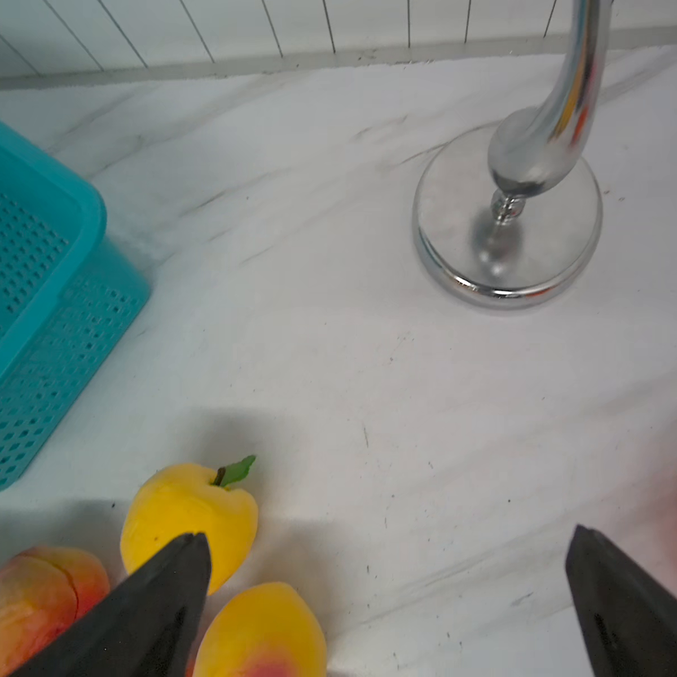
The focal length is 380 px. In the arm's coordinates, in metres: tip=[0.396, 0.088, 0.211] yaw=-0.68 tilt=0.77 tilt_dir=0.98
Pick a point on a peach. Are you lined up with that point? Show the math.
Peach: at (51, 584)
Going straight down, the gripper lands at: (407, 496)
Error right in the picture ≈ -0.226 m
Error up in the picture ≈ -0.050 m
Picture right, in the arm's axes = (cos(yaw), sin(yaw)) = (cos(-0.68), sin(-0.68)) = (0.778, -0.629)
Picture up, in the arm's axes = (-sin(yaw), cos(yaw)) = (0.629, 0.778)
Move = error right · picture right + error up · picture up = -0.226 · (0.778, -0.629) + (-0.050) · (0.629, 0.778) = (-0.207, 0.103) m
Goal = tip + move = (0.396, 0.088) + (-0.207, 0.103) = (0.189, 0.191) m
Length of the move = √((-0.207)² + 0.103²) = 0.231 m
Lined up (within 0.02 m)? 0.231 ≥ 0.02, so no
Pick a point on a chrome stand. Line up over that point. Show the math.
Chrome stand: at (506, 238)
Going straight down, the gripper lands at: (407, 496)
Error right in the picture ≈ 0.078 m
Error up in the picture ≈ 0.175 m
Picture right, in the arm's axes = (cos(yaw), sin(yaw)) = (cos(-0.68), sin(-0.68)) = (0.778, -0.629)
Picture up, in the arm's axes = (-sin(yaw), cos(yaw)) = (0.629, 0.778)
Move = error right · picture right + error up · picture up = 0.078 · (0.778, -0.629) + 0.175 · (0.629, 0.778) = (0.171, 0.087) m
Goal = tip + move = (0.396, 0.088) + (0.171, 0.087) = (0.567, 0.175) m
Length of the move = √(0.171² + 0.087²) = 0.192 m
Lined up already (within 0.02 m)? 0.192 ≥ 0.02, so no
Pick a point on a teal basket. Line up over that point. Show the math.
Teal basket: at (2, 297)
Going straight down, the gripper lands at: (407, 496)
Error right in the picture ≈ -0.365 m
Error up in the picture ≈ 0.151 m
Picture right, in the arm's axes = (cos(yaw), sin(yaw)) = (cos(-0.68), sin(-0.68)) = (0.778, -0.629)
Picture up, in the arm's axes = (-sin(yaw), cos(yaw)) = (0.629, 0.778)
Move = error right · picture right + error up · picture up = -0.365 · (0.778, -0.629) + 0.151 · (0.629, 0.778) = (-0.189, 0.347) m
Goal = tip + move = (0.396, 0.088) + (-0.189, 0.347) = (0.207, 0.435) m
Length of the move = √((-0.189)² + 0.347²) = 0.395 m
Lined up already (within 0.02 m)? 0.395 ≥ 0.02, so no
